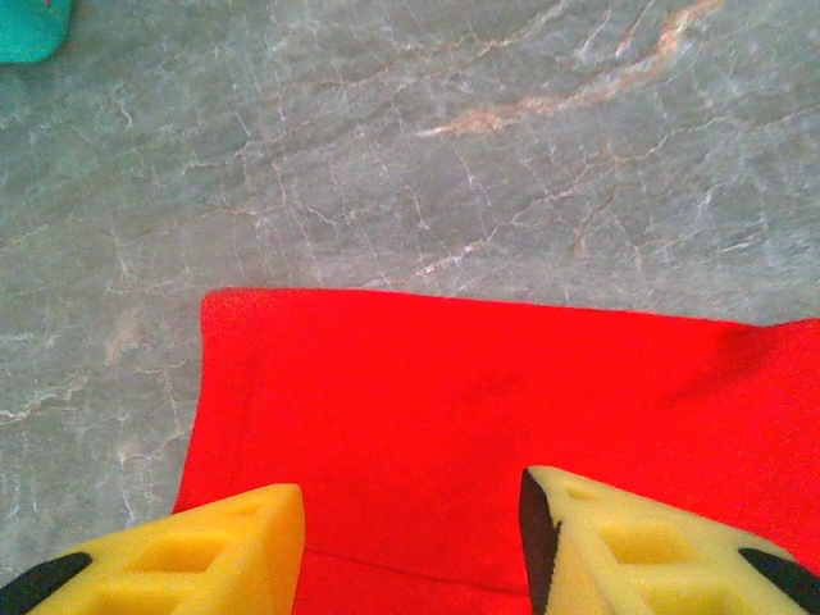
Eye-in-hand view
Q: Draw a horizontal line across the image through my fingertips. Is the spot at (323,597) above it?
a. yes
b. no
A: b
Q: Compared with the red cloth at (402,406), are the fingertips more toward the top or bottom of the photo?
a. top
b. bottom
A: b
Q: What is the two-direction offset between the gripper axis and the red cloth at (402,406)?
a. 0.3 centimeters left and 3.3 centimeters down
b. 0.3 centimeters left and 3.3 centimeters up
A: a
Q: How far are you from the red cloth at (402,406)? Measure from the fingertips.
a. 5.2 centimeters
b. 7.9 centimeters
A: b
